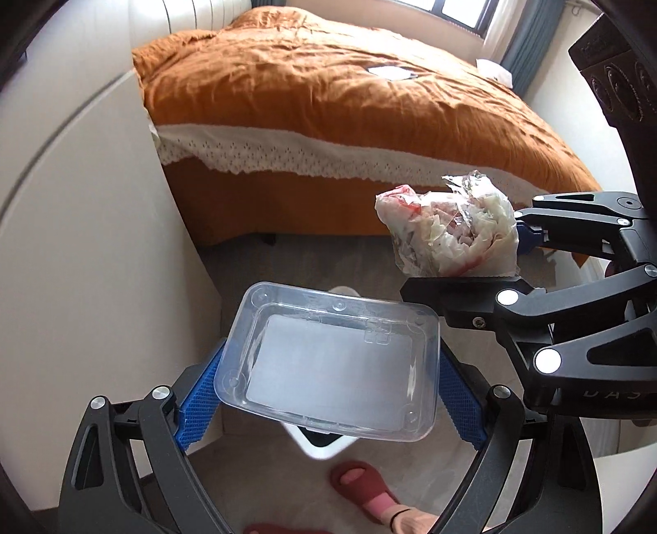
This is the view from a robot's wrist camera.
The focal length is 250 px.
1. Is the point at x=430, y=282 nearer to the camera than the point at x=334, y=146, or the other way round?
That's the point at x=430, y=282.
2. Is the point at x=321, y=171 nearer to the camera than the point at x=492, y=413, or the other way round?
That's the point at x=492, y=413.
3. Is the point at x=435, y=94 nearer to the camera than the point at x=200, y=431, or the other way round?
That's the point at x=200, y=431.
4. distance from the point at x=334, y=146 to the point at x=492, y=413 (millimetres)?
Close to 429 millimeters.
